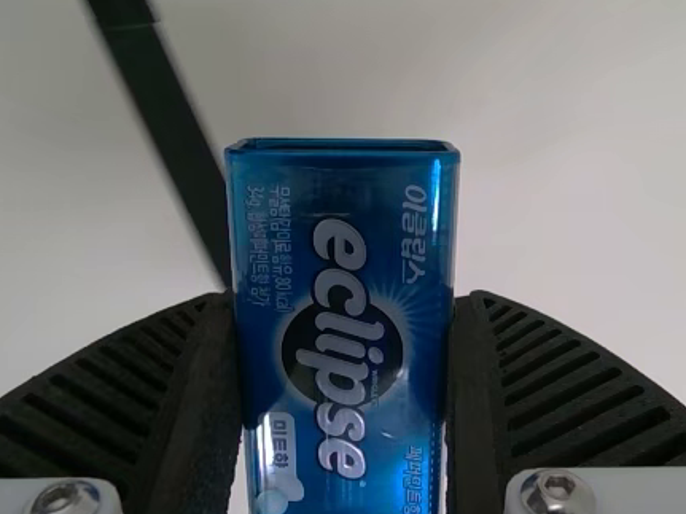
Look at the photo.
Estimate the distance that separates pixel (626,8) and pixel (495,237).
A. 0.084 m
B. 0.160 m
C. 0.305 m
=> A
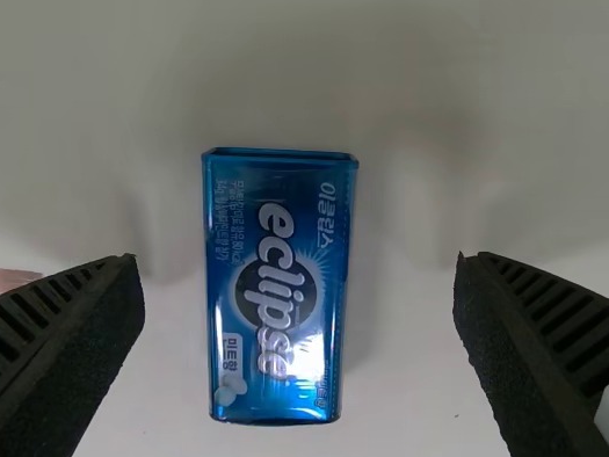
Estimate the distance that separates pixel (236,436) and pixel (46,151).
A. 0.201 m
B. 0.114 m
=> B
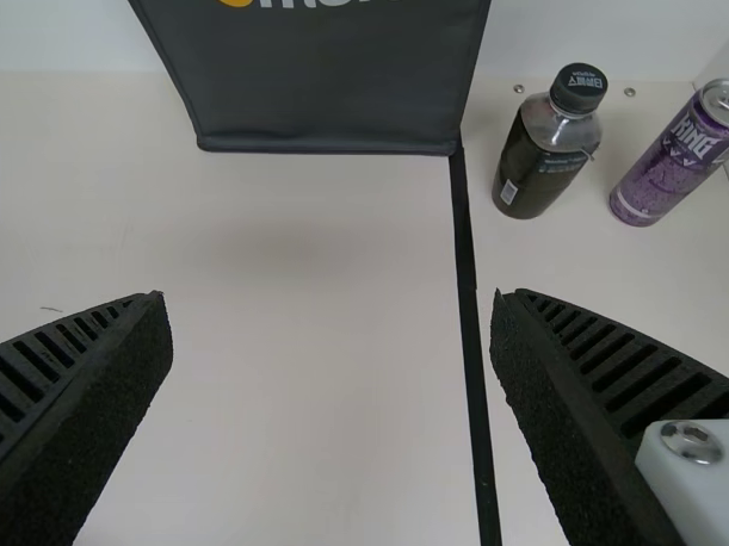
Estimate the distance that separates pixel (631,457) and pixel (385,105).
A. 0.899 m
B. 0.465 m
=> B
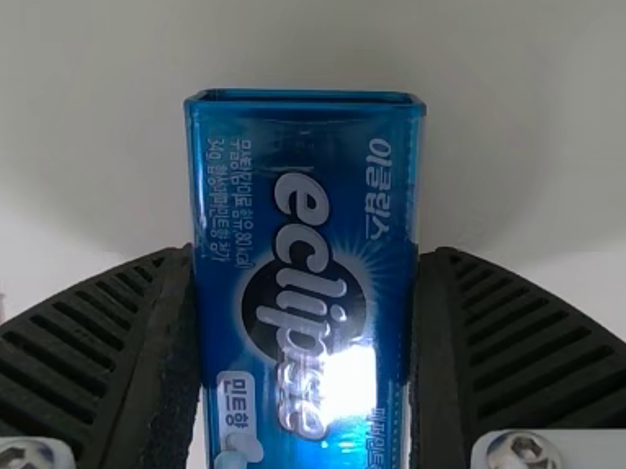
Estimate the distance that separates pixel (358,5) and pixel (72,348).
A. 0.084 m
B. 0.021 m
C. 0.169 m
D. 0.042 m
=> A
